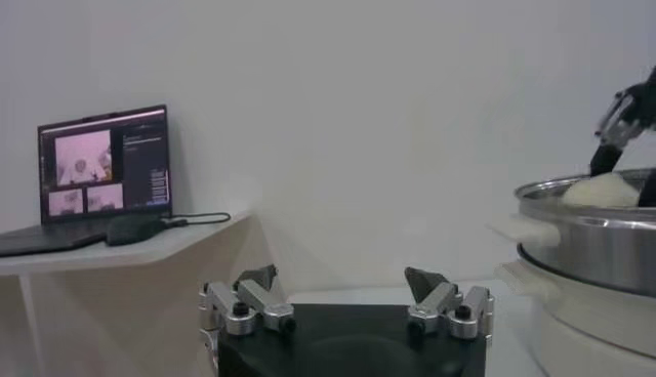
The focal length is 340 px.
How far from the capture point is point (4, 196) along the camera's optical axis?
0.92m

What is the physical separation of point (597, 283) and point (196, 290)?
31.31 inches

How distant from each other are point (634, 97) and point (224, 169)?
0.72 meters

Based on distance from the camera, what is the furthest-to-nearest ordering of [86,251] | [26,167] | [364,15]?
[26,167] → [364,15] → [86,251]

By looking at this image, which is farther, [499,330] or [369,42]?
[369,42]

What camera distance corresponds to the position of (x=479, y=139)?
68.2 cm

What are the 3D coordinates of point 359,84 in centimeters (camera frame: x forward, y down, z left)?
(71.7, -22.4, -6.3)

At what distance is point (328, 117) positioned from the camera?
0.73 m

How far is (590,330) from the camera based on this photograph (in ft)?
1.06

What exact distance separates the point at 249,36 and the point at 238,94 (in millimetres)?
131

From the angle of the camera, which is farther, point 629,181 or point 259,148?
point 259,148

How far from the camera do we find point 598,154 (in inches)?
14.77

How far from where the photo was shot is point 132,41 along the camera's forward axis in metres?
0.81

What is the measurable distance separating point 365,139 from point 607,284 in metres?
0.50

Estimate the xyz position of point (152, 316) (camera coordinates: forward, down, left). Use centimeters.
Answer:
(86.2, 32.4, 45.7)

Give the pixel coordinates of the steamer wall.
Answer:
(595, 241)

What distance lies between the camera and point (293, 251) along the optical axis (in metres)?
0.78

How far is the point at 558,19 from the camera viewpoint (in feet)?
2.10
